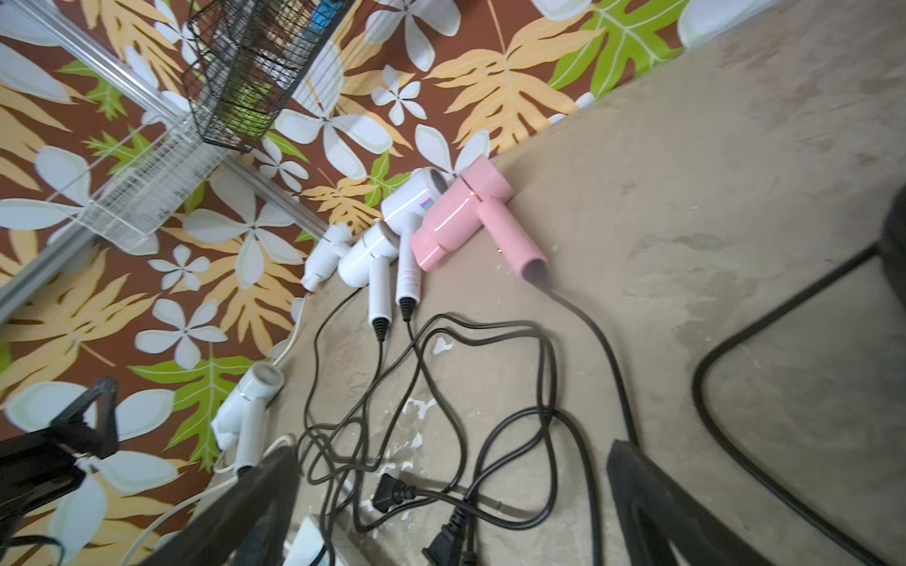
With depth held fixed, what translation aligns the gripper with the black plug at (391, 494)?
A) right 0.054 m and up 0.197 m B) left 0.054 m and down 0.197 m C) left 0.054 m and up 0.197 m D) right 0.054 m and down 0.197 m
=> B
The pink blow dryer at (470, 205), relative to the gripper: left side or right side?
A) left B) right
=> B
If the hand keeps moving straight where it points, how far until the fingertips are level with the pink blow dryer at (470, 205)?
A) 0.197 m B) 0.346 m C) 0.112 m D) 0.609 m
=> B
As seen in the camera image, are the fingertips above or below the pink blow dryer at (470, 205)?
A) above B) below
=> B
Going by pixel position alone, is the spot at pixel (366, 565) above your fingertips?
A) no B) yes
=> A
